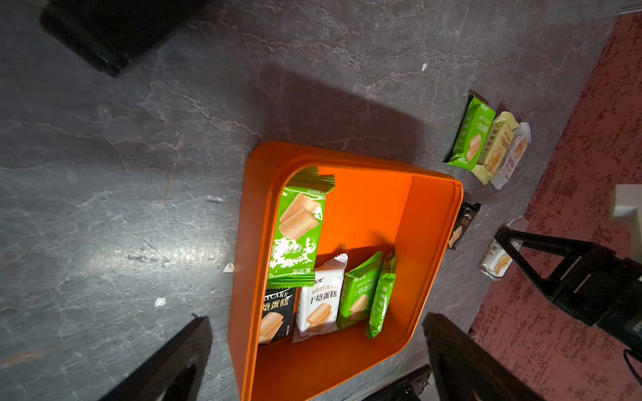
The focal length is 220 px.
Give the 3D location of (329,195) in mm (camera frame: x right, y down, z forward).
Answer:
(9, -3, 202)

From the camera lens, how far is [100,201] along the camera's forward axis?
0.125 meters

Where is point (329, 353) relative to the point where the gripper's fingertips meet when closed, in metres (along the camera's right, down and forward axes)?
(0.010, 0.094, 0.130)

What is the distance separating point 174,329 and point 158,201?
0.097 metres

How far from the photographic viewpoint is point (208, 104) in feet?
0.448

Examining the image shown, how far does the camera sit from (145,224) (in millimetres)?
140

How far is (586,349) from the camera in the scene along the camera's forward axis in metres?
0.448

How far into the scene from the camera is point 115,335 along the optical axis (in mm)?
151

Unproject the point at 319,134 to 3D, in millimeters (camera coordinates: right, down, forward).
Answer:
(0, -48, 181)

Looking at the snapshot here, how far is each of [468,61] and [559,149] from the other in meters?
0.453

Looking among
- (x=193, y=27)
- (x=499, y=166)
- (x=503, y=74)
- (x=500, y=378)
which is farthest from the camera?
(x=499, y=166)

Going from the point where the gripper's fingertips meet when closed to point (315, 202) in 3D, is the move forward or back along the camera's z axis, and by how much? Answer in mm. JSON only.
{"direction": "forward", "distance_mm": 61}

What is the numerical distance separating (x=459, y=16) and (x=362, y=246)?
0.761 ft

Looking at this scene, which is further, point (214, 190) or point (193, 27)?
point (214, 190)

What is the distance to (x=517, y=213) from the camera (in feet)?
1.539

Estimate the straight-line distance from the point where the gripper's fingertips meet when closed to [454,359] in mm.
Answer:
50

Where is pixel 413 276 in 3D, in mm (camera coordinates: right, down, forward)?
(105, 81, 250)

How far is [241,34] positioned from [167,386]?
0.159 meters

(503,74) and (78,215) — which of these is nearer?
(78,215)

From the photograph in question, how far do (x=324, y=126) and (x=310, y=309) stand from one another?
0.157 m

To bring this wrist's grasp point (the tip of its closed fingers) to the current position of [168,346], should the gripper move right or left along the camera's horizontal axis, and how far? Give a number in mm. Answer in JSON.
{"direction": "left", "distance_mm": 51}

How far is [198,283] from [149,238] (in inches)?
1.85

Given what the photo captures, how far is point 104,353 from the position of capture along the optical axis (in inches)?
5.95

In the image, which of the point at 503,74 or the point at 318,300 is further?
the point at 503,74

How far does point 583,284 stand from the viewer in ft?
0.734

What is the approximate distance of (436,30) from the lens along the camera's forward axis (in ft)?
0.680

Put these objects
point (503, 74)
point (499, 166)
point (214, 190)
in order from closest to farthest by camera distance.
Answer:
point (214, 190)
point (503, 74)
point (499, 166)
